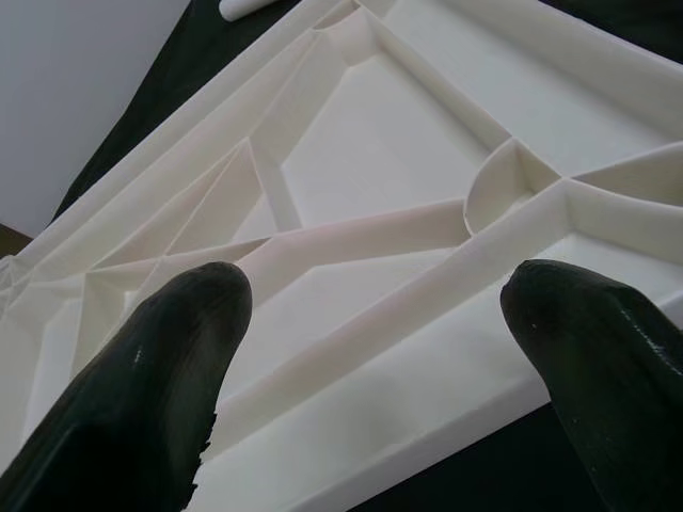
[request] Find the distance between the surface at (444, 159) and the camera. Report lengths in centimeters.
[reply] The depth is 22.3 cm.
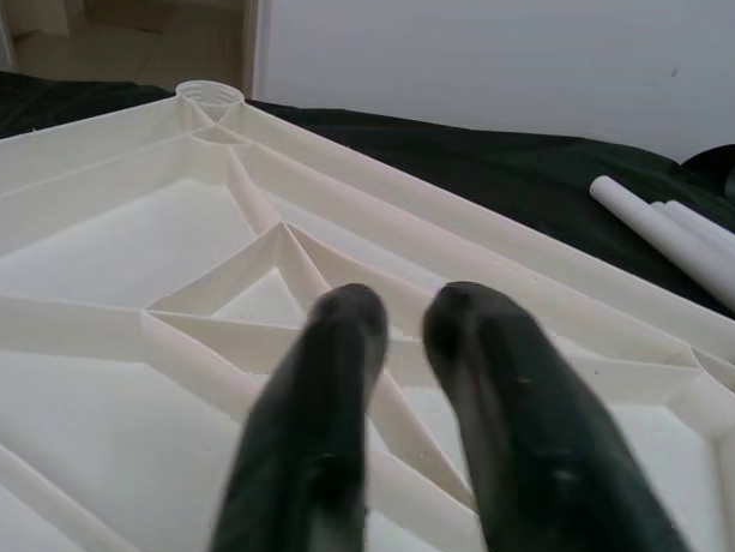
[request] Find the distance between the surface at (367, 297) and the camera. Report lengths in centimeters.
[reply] The depth is 9.0 cm.
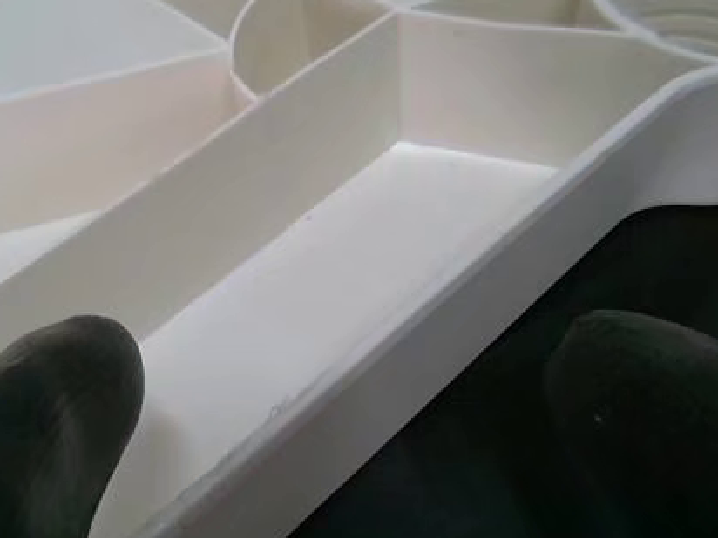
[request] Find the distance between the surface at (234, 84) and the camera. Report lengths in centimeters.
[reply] The depth is 17.9 cm.
